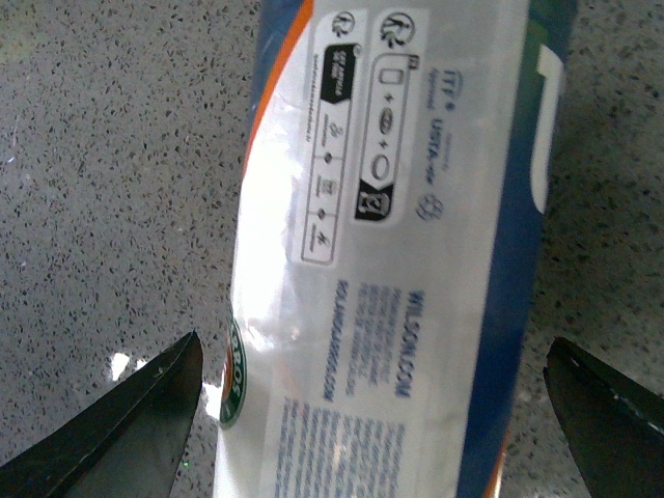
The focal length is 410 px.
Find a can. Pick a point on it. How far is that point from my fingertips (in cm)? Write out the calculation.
Where the fingertips would meet: pixel (365, 346), depth ≈ 10.0 cm
Can: pixel (392, 199), depth ≈ 7.2 cm
Ahead = object depth - fingertip depth = 7.2 - 10.0 = -2.8 cm
Right of the fingertips ≈ 0.3 cm
Down from the fingertips ≈ -3.2 cm
Total distance = sqrt(ahead^2 + right^2 + down^2) = sqrt((-2.8)^2 + 0.3^2 + (-3.2)^2) = 4.3 cm
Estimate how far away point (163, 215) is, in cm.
17.6
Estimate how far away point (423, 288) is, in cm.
7.3
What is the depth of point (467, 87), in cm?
7.0
